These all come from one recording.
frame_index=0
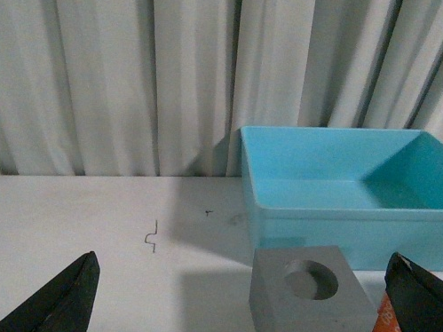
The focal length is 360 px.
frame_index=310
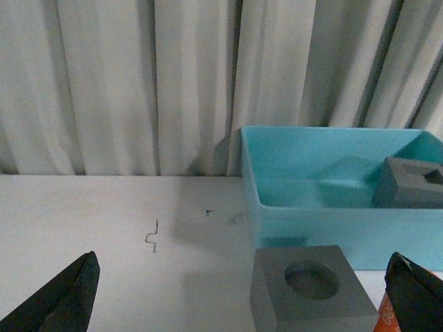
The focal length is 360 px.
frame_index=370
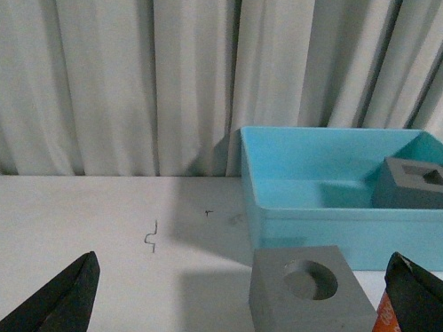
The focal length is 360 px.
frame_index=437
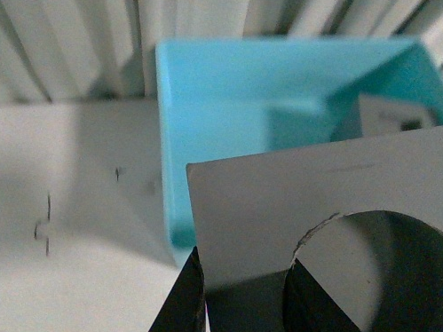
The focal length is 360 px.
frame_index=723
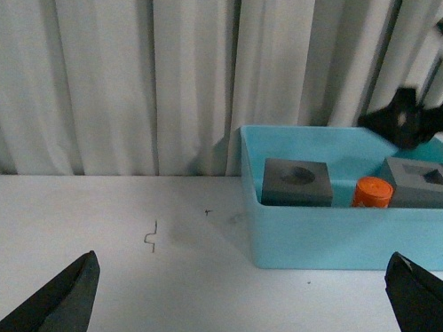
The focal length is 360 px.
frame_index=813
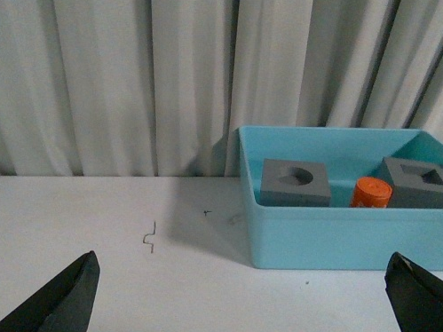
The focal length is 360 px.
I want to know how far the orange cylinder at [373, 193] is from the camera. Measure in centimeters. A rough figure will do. 46
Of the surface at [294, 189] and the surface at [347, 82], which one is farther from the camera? surface at [347, 82]
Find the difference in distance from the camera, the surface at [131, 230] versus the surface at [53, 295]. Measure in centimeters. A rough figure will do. 43
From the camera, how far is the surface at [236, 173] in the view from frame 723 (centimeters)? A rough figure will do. 64
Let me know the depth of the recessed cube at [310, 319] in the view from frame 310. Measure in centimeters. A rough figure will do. 29
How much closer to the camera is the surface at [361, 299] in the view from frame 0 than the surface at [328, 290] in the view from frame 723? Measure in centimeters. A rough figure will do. 12
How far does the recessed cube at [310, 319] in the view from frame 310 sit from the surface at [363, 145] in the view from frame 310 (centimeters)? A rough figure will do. 40
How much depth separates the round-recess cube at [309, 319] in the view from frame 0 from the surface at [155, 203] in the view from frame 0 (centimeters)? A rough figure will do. 28
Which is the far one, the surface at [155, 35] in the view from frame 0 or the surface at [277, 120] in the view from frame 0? surface at [277, 120] in the view from frame 0
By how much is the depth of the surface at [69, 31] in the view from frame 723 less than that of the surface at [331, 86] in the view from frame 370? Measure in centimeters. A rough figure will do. 8
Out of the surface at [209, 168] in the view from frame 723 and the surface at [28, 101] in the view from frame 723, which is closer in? surface at [28, 101] in the view from frame 723
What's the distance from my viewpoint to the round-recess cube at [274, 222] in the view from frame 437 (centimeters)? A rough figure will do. 9
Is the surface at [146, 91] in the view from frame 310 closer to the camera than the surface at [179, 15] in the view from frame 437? No.
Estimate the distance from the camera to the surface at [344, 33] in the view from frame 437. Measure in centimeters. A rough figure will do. 42
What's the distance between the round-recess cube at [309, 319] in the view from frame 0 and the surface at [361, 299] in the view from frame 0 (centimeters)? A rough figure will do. 6
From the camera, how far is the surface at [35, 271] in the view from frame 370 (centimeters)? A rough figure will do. 43
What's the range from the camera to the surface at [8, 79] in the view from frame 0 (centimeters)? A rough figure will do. 53
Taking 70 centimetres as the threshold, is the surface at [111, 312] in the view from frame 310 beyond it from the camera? No.
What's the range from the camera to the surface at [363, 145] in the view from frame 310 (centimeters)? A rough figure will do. 62
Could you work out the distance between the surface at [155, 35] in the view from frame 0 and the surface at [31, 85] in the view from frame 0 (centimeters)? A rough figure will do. 21
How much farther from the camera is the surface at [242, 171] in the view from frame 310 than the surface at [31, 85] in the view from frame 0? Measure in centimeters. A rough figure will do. 11
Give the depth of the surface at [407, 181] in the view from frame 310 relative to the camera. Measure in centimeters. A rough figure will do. 49
